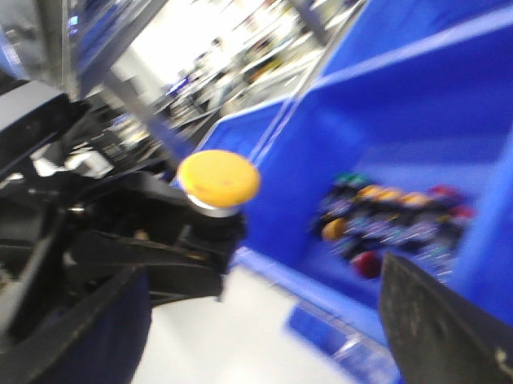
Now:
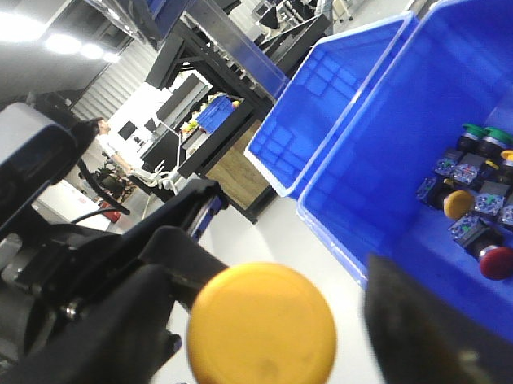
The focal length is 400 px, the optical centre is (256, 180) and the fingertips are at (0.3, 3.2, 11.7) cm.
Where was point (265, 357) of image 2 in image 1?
[224, 179]
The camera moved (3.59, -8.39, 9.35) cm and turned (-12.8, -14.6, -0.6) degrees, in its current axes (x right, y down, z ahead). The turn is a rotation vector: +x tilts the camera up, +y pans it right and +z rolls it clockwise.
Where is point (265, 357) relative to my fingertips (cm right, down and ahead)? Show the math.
Same point in image 1: (224, 179)
Lens distortion: small
With the camera's turn undone = (224, 179) rotated by (12.8, 14.6, 0.6) degrees = (328, 87)
Shift in y = 87 - 357 = -270 px
Pixels from centre = 87 - 180 = -93 px
Depth = (focal length * move down - pixels from centre * move ahead) / shift = (400 * (-8.39) - (-93) * 9.35) / (-270) = (-3356 - (-869.55)) / (-270) = -2486.45 / (-270) = 9.2 cm
Right of the camera = (x - centre x) * depth / focal length = (265 - 256) * 9.2 / 400 = 0.2 cm
Down from the camera = (y - centre y) * depth / focal length = (357 - 180) * 9.2 / 400 = 4.1 cm
From the fingertips = (right, down, depth) - fingertips = (0.2, 4.1, 9.2) - (0.3, 3.2, 11.7) = (-0.1, 0.9, -2.5) cm
Would the fingertips close on that exact spot? maybe
